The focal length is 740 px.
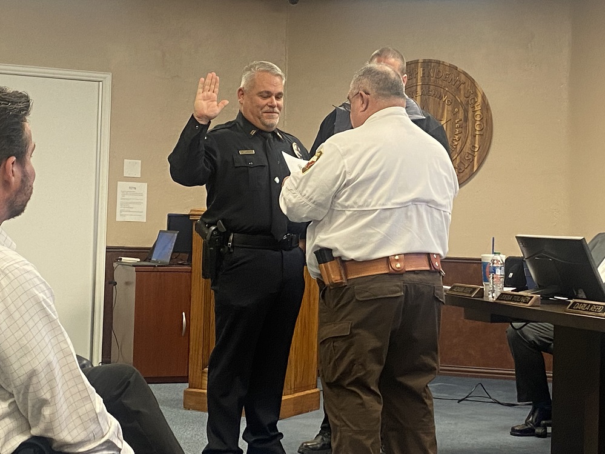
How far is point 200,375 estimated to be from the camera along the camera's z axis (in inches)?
161

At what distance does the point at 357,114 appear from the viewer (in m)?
2.49

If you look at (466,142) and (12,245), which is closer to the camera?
(12,245)

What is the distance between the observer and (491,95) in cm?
518

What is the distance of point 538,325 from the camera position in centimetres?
377

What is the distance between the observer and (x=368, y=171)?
7.47 ft

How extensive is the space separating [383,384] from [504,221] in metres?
3.01

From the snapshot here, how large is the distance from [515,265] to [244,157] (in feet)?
4.54

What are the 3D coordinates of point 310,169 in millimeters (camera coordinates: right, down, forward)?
(27, -181, 2330)

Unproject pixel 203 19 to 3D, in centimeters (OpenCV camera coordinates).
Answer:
(-73, -152, 545)

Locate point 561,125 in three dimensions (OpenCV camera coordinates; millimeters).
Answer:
(1785, -702, 5113)

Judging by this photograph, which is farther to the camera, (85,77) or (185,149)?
(85,77)

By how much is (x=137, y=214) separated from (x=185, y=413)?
176 centimetres

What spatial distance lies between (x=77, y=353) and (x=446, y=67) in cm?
329

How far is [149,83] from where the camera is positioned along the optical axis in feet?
17.5

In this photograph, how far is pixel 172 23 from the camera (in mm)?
5391

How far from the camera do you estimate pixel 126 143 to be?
17.3ft

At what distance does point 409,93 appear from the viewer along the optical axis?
17.2ft

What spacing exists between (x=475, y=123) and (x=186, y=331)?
2.44 metres

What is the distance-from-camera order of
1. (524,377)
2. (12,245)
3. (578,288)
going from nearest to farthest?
1. (12,245)
2. (578,288)
3. (524,377)

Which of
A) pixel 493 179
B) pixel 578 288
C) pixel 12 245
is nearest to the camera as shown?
pixel 12 245

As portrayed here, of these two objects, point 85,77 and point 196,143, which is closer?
point 196,143

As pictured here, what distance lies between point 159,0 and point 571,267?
380cm
